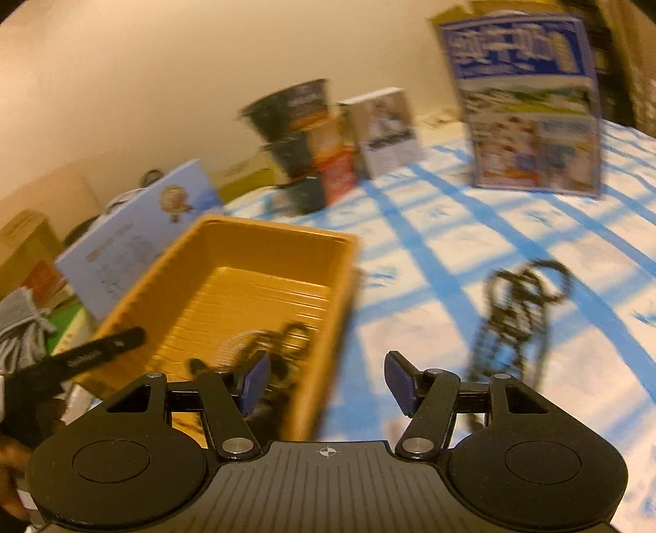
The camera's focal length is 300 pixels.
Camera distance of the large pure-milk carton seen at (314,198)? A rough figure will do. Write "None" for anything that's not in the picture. None
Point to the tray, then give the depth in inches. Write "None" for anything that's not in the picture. (254,283), 15 inches
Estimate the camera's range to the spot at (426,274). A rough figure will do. 13 inches
